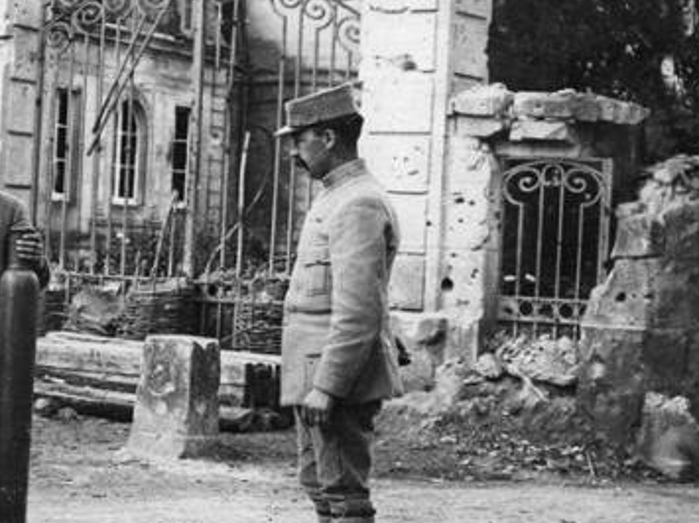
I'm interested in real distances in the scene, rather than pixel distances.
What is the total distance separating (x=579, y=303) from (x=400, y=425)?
142 centimetres

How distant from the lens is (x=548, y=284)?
12365mm

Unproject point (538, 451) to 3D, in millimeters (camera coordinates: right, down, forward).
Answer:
(1186, 1199, 10883)

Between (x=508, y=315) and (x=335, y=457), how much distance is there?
19.0ft

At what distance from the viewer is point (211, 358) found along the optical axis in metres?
10.9

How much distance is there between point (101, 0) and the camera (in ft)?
42.3

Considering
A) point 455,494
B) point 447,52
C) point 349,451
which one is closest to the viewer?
point 349,451

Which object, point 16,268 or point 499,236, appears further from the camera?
point 499,236

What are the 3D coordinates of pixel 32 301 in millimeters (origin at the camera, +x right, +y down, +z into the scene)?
(-1267, 163, 6686)

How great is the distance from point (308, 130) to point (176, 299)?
6532mm

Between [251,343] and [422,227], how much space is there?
1.65 metres

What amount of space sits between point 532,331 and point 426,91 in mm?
1779

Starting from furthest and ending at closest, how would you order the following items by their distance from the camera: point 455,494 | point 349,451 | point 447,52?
1. point 447,52
2. point 455,494
3. point 349,451

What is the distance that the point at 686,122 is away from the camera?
21002 mm

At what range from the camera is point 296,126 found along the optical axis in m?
6.06

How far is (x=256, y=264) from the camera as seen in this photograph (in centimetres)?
1611

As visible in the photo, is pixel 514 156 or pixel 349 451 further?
pixel 514 156

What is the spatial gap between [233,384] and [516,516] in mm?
3041

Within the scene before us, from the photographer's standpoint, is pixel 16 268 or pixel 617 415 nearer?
pixel 16 268

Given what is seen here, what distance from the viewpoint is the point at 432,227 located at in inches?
455

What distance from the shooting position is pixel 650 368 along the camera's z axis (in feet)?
35.4

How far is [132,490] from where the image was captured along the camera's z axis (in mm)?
9524

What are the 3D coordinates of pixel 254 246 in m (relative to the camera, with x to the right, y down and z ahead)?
(-1.14, -0.18, 20.40)
